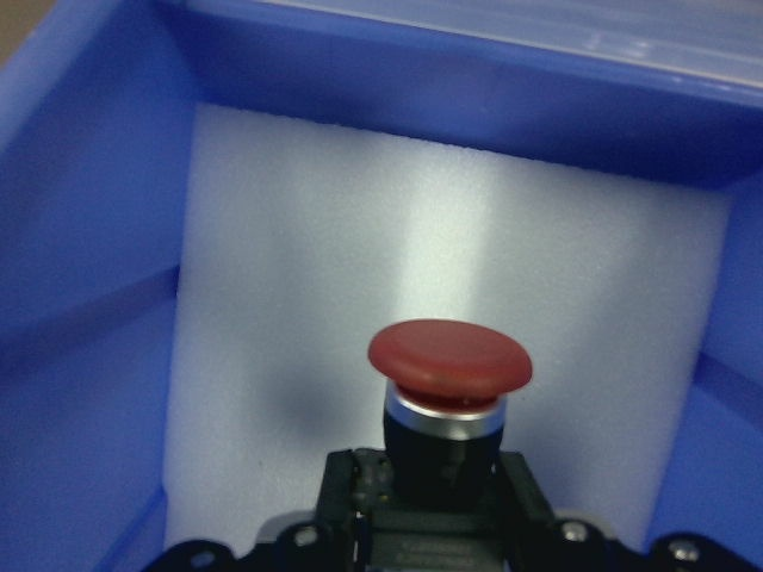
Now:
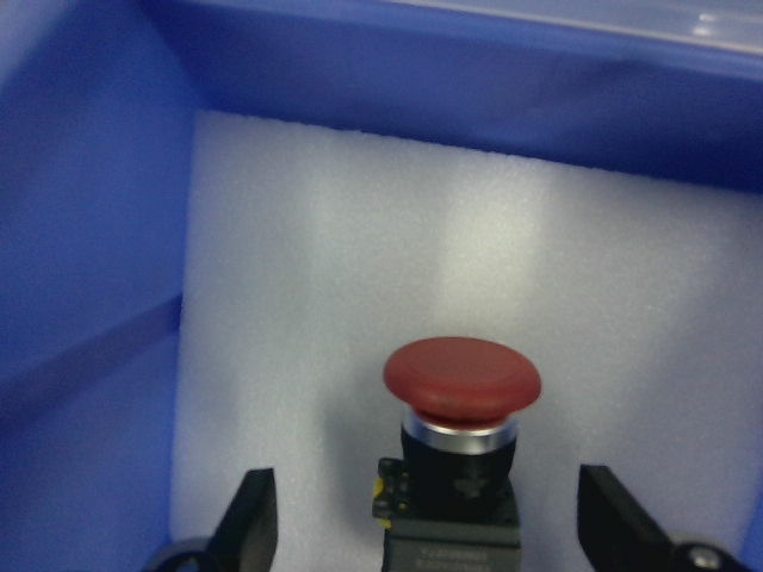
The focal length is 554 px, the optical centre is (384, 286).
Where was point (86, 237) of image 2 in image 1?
[112, 206]
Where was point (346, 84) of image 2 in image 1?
[328, 84]
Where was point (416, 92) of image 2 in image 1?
[387, 92]
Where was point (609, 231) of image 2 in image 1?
[548, 213]
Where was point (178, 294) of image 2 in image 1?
[176, 264]
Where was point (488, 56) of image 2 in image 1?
[445, 64]
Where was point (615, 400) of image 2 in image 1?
[554, 357]
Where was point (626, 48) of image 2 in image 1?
[553, 61]
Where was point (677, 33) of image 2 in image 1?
[593, 51]
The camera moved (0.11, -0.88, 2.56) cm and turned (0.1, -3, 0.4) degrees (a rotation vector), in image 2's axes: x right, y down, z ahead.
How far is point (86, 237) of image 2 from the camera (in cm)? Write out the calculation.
Same point in image 1: (112, 206)
Lens distortion: small
Without the rotation = (112, 206) rotated by (-0.1, 3, -0.4) degrees = (147, 211)
Shift in x = 147 - 86 = 61 px
Pixels from centre = 147 - 384 = -237 px
Depth = (focal length * move right - pixels from centre * move ahead) / shift = (554 * 0.11 - (-237) * 2.56) / 61 = (60.94 - (-606.72)) / 61 = 667.66 / 61 = 10.9 cm
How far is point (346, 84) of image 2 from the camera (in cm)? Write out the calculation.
Same point in image 1: (328, 84)
Lens distortion: small
Without the rotation = (328, 84) rotated by (-0.1, 3, -0.4) degrees = (356, 86)
Shift in x = 356 - 346 = 10 px
Pixels from centre = 356 - 384 = -28 px
Depth = (focal length * move right - pixels from centre * move ahead) / shift = (554 * 0.11 - (-28) * 2.56) / 10 = (60.94 - (-71.68)) / 10 = 132.62 / 10 = 13.3 cm
